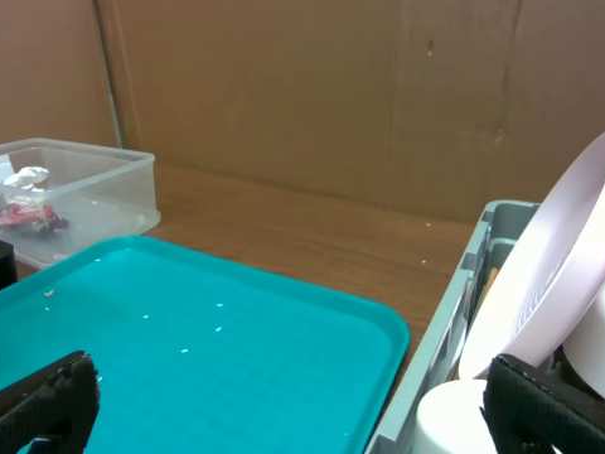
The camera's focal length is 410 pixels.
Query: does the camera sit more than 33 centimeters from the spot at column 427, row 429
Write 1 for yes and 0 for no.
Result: 0
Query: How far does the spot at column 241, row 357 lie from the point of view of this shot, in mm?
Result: 363 millimeters
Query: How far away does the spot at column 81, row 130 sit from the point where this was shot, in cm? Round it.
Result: 97 centimeters
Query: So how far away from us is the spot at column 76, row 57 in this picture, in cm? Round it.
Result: 91 centimeters
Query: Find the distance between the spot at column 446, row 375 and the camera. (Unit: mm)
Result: 269 millimeters
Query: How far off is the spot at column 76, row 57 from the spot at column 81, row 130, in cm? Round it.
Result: 17 centimeters
